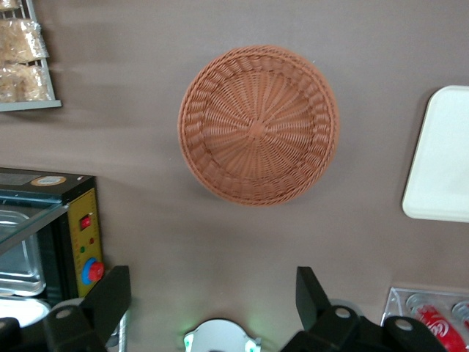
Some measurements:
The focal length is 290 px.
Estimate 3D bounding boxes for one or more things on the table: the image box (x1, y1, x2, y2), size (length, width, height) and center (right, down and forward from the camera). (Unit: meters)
- round wicker basket: [178, 45, 339, 206], [0.281, 0.281, 0.061], [0.044, -0.088, 0.544] m

